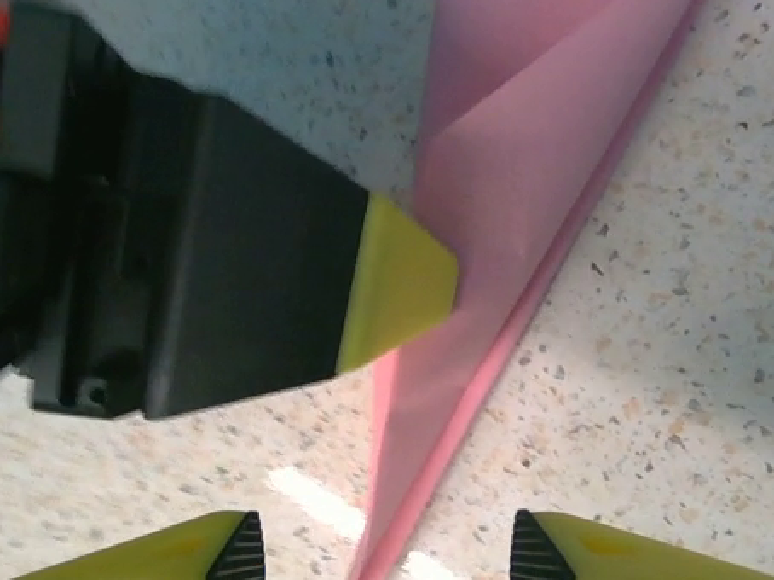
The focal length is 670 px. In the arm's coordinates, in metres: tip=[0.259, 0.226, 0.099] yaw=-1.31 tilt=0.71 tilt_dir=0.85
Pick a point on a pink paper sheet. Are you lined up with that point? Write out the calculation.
Pink paper sheet: pixel (558, 38)
Where the gripper would land if it went straight down: (538, 462)
Gap right in the picture ≈ 0.011 m
Gap up in the picture ≈ 0.114 m
Picture right, in the arm's axes = (cos(yaw), sin(yaw)) = (cos(-1.31), sin(-1.31)) = (0.258, -0.966)
Picture up, in the arm's axes = (-sin(yaw), cos(yaw)) = (0.966, 0.258)
Move = gap right · picture right + gap up · picture up = 0.011 · (0.258, -0.966) + 0.114 · (0.966, 0.258) = (0.113, 0.019) m
Target = tip + move = (0.259, 0.226) + (0.113, 0.019) = (0.372, 0.245) m
Length of the move = √(0.113² + 0.019²) = 0.115 m
Lined up (within 0.02 m)? 0.115 ≥ 0.02, so no
